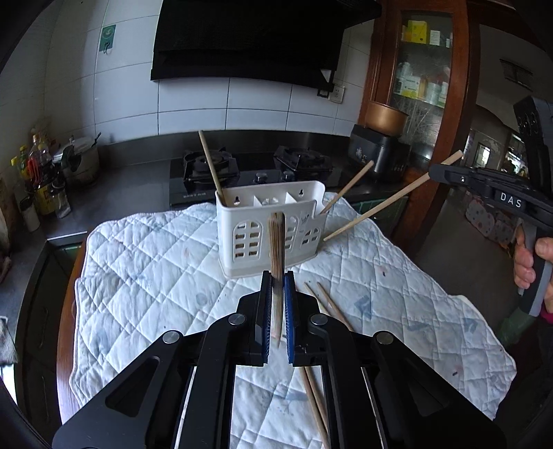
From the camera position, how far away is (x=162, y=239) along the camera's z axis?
16.01 inches

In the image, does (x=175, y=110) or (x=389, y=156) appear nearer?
(x=175, y=110)

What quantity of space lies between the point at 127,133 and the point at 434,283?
4.067 feet

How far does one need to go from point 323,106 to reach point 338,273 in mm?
1033

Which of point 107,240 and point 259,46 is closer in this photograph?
point 107,240

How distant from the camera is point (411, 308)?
33.3 centimetres

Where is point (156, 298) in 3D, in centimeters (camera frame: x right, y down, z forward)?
(-20.1, 12.3, 29.4)

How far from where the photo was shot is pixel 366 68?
100.5 cm

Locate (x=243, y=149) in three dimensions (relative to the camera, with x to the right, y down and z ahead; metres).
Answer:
(-0.177, -0.371, 1.019)

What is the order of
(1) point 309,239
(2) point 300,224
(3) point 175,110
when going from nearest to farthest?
(2) point 300,224
(1) point 309,239
(3) point 175,110

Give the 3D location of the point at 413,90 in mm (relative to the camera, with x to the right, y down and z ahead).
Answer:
(771, -764, 860)

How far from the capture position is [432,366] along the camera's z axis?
22.6 cm

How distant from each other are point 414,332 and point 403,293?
0.10m

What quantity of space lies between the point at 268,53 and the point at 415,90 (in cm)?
83.7

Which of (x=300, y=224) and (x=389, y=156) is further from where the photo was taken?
(x=389, y=156)

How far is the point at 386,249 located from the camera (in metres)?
0.47

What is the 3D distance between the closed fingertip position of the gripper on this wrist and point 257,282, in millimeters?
239

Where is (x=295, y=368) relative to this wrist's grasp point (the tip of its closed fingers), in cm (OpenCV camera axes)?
(2.2, 16.0, 10.7)

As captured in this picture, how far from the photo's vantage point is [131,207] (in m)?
0.52

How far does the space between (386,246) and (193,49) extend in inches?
38.73

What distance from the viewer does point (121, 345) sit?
207 millimetres

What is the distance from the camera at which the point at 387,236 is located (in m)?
1.12

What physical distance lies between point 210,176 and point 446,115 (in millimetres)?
1121

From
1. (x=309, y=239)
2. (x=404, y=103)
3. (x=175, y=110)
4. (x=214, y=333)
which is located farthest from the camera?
(x=404, y=103)

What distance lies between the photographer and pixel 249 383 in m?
0.21

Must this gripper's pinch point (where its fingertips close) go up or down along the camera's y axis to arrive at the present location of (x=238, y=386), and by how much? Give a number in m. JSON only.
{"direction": "down", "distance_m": 0.169}

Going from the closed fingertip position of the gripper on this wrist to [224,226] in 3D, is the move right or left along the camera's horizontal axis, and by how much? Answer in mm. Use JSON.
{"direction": "left", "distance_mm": 77}
